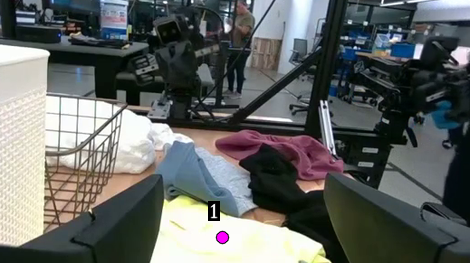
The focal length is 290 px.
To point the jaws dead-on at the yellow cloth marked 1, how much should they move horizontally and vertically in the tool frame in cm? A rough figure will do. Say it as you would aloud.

left zero centimetres, down fifteen centimetres

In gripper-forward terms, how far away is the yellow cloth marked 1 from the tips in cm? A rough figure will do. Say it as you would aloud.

fifteen centimetres

